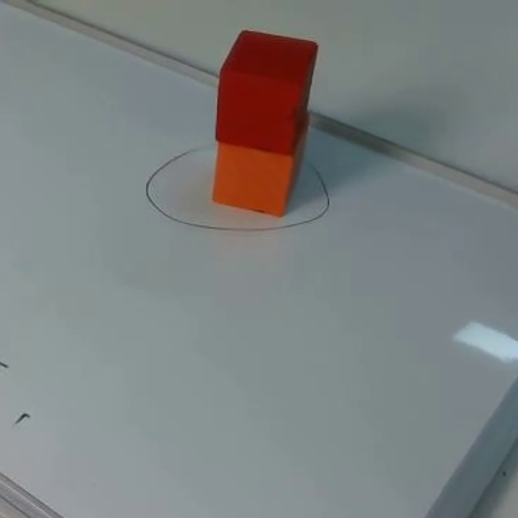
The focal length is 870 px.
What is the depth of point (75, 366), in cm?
51.1
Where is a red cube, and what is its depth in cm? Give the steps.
Location: (267, 70)
Edge pixels: (253, 147), (273, 36)
Size in pixels = sqrt((273 - 253)**2 + (147 - 36)**2) = 113 px
Physical size ~ 6.8 cm
Distance = focal length * physical size / size in pixels = 870 * 6.8 / 113 = 52.4 cm
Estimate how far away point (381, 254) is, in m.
0.57
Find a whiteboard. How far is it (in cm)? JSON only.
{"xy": [257, 408], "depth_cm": 48.7}
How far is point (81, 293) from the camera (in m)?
0.55
